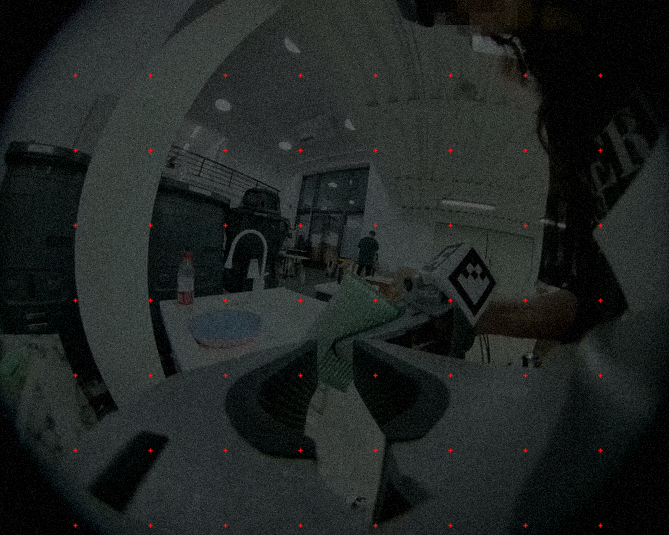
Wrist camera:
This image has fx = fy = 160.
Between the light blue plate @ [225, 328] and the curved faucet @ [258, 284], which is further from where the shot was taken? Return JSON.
{"estimate": "curved faucet"}
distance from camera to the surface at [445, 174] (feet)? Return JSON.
{"estimate_ft": 8.1}
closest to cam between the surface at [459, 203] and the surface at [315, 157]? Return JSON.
{"estimate": "surface at [459, 203]"}
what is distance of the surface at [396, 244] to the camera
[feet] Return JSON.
{"estimate_ft": 16.3}
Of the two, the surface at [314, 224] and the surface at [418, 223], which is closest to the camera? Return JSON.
{"estimate": "surface at [418, 223]"}
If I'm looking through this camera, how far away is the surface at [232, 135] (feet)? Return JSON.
{"estimate_ft": 14.0}
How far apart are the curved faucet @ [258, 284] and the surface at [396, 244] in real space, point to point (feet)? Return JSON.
{"estimate_ft": 16.2}
